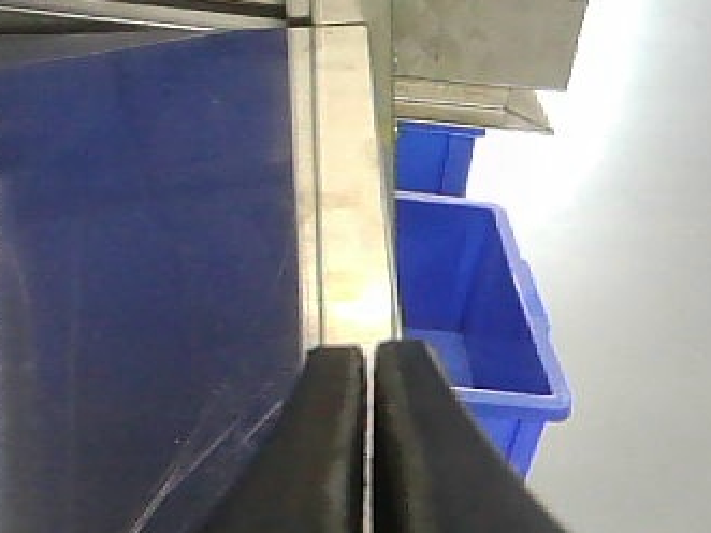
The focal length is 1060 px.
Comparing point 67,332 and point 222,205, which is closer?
point 67,332

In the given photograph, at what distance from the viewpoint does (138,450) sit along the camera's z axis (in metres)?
0.338

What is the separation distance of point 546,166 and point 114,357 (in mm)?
1770

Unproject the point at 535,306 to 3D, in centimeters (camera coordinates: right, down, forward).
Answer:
(19.0, 4.1, 112.6)

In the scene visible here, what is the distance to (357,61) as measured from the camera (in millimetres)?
585

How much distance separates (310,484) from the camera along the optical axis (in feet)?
0.289

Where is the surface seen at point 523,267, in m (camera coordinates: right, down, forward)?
(0.185, 0.001, 1.178)

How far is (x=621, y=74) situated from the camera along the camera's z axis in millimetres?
2431

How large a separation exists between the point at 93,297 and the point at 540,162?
1.759 meters

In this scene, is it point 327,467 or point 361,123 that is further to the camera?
point 361,123

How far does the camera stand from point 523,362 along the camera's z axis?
3.571 feet

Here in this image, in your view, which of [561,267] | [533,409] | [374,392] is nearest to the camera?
[374,392]

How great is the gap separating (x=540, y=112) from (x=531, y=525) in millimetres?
705

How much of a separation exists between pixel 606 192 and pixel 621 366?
51.2 centimetres

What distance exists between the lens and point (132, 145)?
0.511m

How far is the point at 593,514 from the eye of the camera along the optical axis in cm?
134.6

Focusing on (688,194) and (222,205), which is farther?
(688,194)

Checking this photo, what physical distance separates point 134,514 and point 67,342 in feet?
0.291

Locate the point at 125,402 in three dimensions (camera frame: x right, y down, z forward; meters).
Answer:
(-0.075, 0.044, 0.356)

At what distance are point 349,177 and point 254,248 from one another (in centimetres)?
7.0

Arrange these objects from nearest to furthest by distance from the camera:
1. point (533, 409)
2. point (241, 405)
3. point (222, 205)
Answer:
point (241, 405)
point (222, 205)
point (533, 409)

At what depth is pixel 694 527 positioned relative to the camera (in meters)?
1.329

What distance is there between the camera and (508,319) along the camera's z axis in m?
1.152
